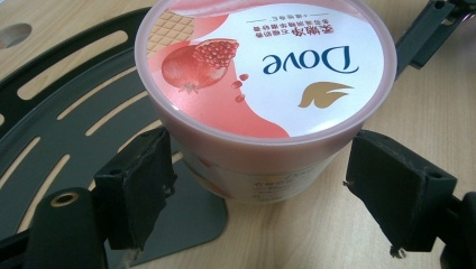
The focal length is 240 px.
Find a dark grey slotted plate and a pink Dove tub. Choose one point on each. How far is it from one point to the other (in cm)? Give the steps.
Dark grey slotted plate: at (191, 223), depth ≈ 16.9 cm
Pink Dove tub: at (266, 73), depth ≈ 7.2 cm
Difference across the image ≈ 9.0 cm
Depth difference = 16.9 - 7.2 = 9.7 cm
Distance = sqrt(difference across the image^2 + depth difference^2) = sqrt(9.0^2 + 9.7^2) = 13.2 cm
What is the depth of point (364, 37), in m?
0.078
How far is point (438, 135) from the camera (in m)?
0.186
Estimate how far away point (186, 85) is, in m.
0.071
